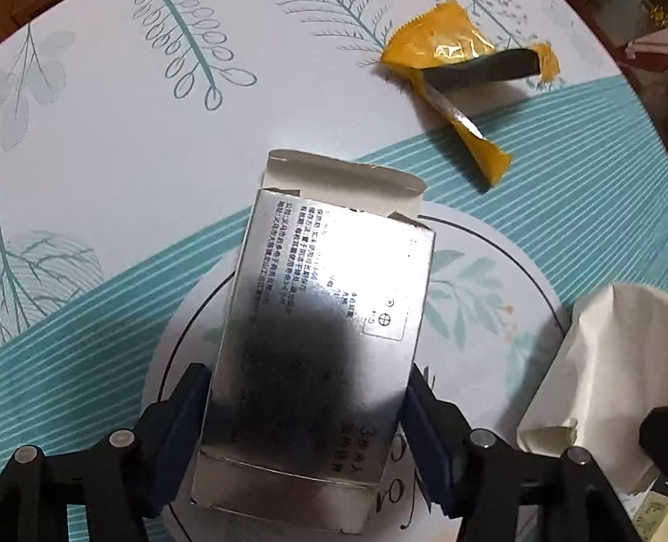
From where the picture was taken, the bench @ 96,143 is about 0.126 m away.
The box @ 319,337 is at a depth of 0.107 m.
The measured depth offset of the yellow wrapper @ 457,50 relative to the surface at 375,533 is 0.021 m.
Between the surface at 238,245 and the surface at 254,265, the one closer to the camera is the surface at 254,265.
